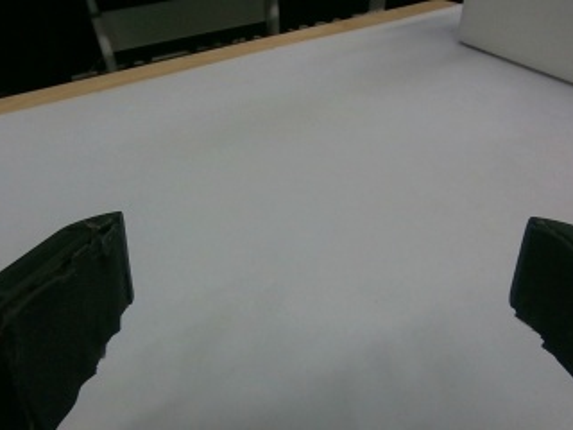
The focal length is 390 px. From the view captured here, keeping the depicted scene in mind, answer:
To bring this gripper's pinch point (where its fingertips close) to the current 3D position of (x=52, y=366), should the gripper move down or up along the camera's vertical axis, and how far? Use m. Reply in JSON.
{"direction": "down", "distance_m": 0.018}

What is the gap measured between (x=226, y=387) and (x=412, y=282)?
0.104m

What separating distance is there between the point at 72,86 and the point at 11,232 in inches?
10.49

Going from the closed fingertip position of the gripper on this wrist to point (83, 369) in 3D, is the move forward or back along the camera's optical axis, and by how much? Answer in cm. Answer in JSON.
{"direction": "back", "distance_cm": 4.2}

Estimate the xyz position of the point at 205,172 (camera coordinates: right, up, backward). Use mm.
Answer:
(-58, 30, -275)

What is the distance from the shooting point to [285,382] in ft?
0.531

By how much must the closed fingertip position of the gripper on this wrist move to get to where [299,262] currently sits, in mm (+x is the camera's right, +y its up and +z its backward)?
(-2, -18, -97)

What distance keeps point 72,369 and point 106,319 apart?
0.012 meters

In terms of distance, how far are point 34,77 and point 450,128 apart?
175.7cm

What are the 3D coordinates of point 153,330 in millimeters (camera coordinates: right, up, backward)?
(-63, -54, -182)

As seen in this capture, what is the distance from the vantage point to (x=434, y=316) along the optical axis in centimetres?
18.4

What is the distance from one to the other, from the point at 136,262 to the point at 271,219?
80 mm

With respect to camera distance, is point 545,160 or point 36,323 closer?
point 36,323

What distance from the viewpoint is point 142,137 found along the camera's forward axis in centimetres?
31.4

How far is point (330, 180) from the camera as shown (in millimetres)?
264

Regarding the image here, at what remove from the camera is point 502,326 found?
179 mm

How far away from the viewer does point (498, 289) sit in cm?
19.4

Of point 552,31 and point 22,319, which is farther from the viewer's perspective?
point 552,31

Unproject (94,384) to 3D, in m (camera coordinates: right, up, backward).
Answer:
(-0.081, -0.071, -0.163)

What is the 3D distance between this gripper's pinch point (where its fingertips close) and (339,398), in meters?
0.080

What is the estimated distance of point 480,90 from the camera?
1.192 feet

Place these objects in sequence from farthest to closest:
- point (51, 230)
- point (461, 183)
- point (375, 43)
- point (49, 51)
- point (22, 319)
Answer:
point (49, 51) > point (375, 43) > point (461, 183) > point (51, 230) > point (22, 319)

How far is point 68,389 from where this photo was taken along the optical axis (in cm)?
6.8

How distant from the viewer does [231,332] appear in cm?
18.0

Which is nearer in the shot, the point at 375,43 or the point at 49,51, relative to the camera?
the point at 375,43

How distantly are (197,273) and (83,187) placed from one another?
120mm

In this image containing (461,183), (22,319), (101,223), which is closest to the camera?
(22,319)
